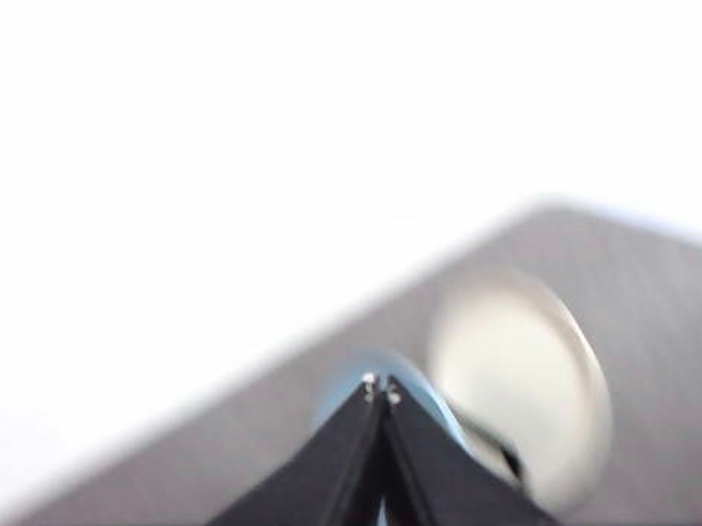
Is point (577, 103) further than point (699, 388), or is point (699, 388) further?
point (577, 103)

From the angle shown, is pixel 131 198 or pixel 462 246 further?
pixel 462 246

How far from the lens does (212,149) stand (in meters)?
0.809

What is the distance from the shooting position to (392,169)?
98.2 cm

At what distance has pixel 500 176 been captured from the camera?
1.115m

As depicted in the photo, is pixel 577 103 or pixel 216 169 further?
pixel 577 103

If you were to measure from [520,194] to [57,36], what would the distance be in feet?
2.493

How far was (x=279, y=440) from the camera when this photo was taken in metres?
0.812

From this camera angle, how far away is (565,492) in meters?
0.665

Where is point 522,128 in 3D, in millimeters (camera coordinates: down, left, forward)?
(-222, -283, 1106)

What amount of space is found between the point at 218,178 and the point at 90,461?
1.228ft

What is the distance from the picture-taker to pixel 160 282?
2.695ft

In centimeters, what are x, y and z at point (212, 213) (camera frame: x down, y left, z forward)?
(-6.0, 16.9, 83.5)

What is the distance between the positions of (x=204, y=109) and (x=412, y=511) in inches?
29.52

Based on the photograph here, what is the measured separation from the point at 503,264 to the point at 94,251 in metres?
0.582

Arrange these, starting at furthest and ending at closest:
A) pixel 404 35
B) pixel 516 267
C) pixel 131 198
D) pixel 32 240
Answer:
pixel 516 267 → pixel 404 35 → pixel 131 198 → pixel 32 240

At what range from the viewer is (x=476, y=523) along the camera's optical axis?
3.08 inches

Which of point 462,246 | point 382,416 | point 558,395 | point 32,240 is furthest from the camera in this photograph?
point 462,246

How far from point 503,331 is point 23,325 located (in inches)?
20.04

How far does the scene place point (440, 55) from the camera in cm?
95.9

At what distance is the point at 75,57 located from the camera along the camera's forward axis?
27.47 inches

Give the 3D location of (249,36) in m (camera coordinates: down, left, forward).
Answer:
(-0.263, 0.117, 0.792)

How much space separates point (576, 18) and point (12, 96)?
84.0 cm
